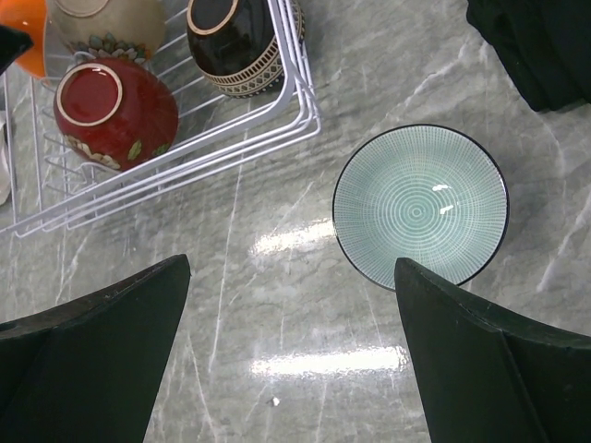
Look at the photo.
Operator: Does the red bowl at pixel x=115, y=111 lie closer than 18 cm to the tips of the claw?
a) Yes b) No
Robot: b) No
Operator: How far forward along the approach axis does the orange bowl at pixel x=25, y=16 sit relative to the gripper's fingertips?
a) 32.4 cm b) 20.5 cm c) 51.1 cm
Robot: a) 32.4 cm
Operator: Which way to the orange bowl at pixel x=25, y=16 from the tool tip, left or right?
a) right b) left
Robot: b) left
